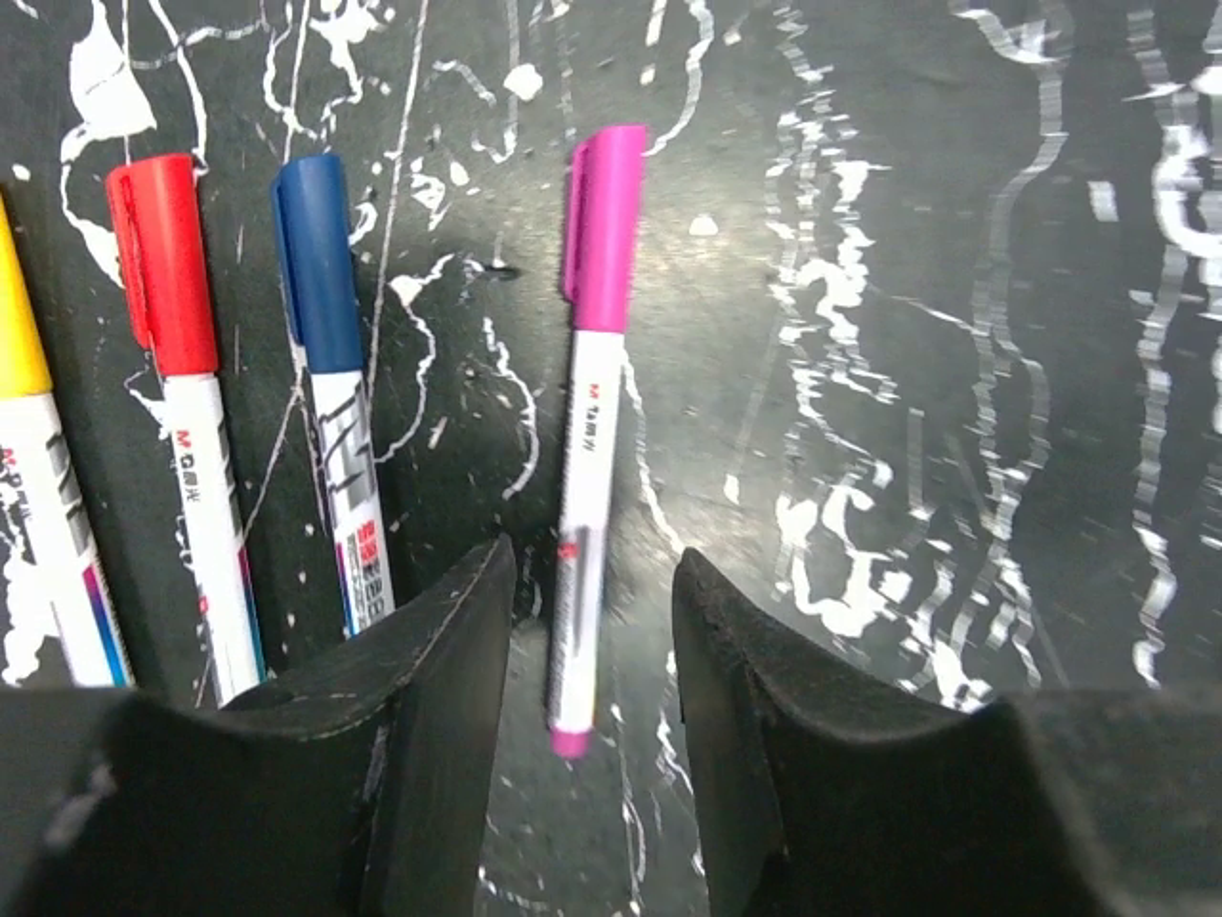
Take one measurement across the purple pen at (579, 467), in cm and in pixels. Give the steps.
Physical size ≈ 14.1 cm
Edge pixels: (555, 750), (610, 126)
Apparent size = √((610 - 555)² + (750 - 126)²) = 626 px
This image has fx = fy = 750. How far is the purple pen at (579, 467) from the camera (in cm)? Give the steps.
Depth = focal length · physical size / apparent size = 750 · 14.1 / 626 = 16.9 cm
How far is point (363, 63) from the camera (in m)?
0.149
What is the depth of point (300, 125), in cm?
14.9
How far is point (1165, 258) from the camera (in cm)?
18.8
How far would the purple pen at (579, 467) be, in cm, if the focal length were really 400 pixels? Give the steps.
Depth = focal length · physical size / apparent size = 400 · 14.1 / 626 = 9.0 cm
